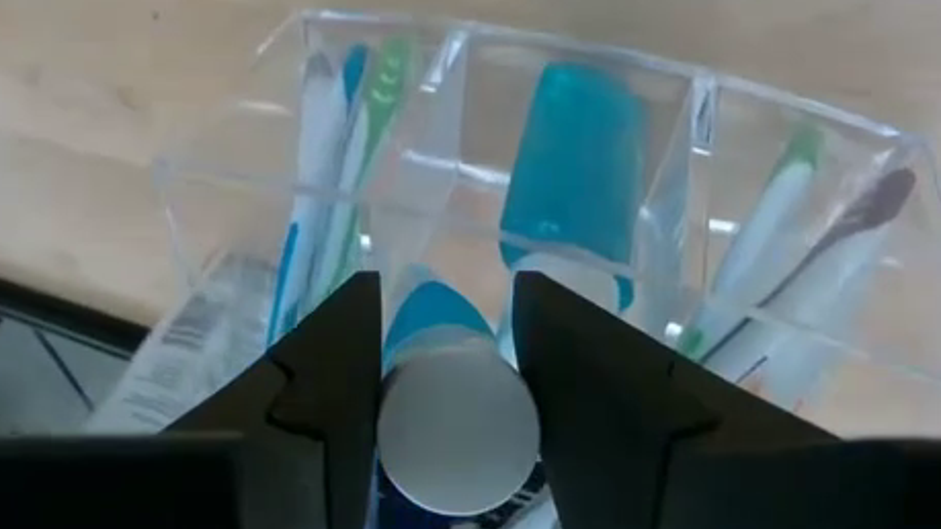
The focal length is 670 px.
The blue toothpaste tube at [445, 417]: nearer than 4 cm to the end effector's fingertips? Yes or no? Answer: Yes.
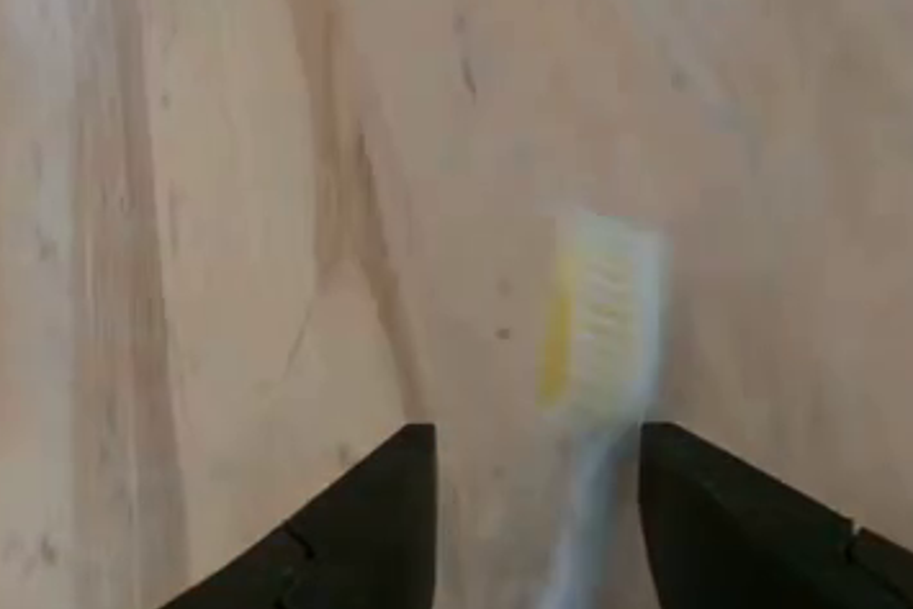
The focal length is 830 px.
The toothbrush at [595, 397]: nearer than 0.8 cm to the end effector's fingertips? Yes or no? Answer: No.
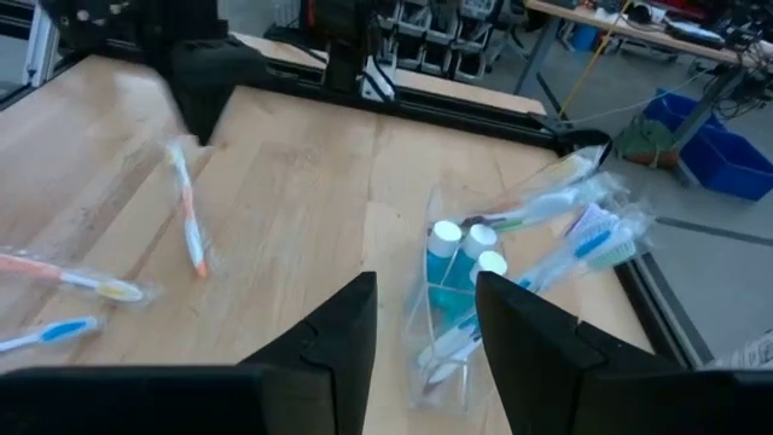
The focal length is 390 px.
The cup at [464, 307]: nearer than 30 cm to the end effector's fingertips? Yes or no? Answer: Yes.
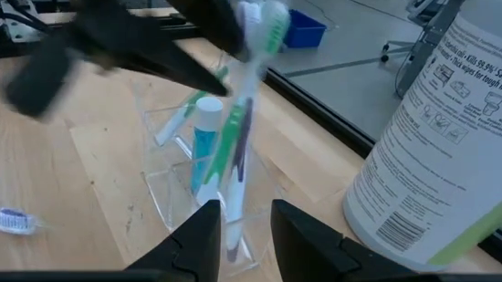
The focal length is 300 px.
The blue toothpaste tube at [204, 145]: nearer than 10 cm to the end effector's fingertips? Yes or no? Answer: No.
